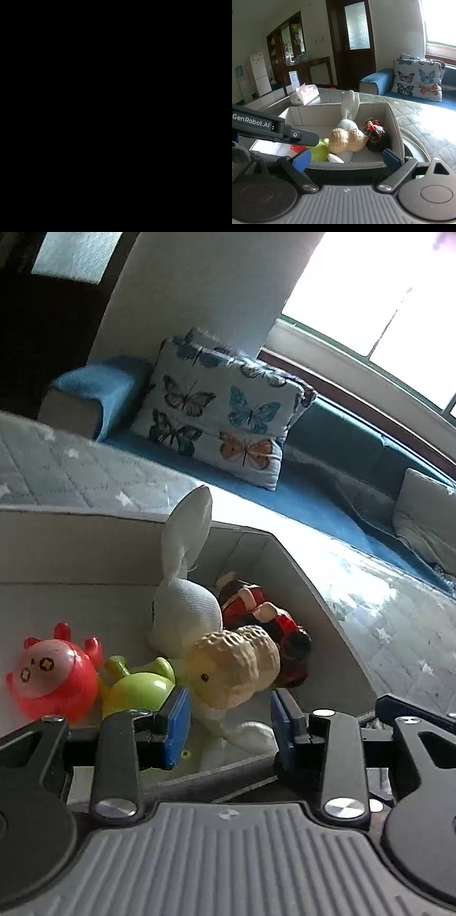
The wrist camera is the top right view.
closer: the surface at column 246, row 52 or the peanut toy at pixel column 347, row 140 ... The peanut toy at pixel column 347, row 140
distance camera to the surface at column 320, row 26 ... 2.17 metres
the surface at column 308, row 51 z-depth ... 2.61 metres
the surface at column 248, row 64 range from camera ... 3.12 metres
